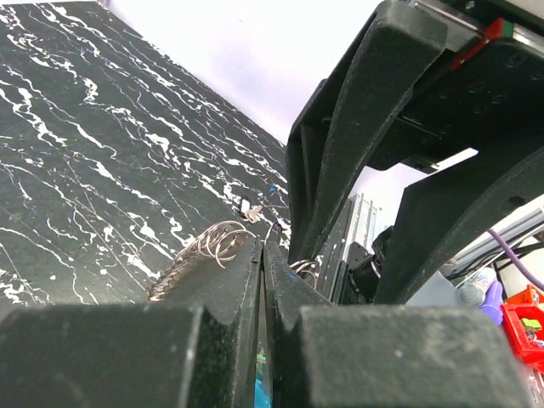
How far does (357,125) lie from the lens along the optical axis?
12.1cm

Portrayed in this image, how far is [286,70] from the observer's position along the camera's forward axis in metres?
0.713

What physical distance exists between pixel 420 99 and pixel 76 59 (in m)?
0.626

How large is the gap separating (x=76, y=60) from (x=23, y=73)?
103 mm

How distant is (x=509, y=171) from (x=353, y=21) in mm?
608

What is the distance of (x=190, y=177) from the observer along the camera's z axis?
54.4cm

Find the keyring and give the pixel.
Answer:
[216,245]

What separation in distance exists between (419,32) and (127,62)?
26.76 inches

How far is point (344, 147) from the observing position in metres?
0.127

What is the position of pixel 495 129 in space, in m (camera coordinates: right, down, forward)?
(0.094, -0.032, 0.135)

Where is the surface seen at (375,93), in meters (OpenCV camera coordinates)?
(0.037, -0.038, 0.111)

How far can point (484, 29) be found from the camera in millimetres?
108

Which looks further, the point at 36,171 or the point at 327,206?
the point at 36,171

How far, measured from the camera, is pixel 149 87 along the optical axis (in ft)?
2.083

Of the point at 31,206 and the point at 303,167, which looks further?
the point at 31,206

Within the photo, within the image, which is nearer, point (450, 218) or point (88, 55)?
point (450, 218)

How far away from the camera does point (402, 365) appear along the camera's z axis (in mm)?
30

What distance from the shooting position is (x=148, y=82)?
64.5 centimetres
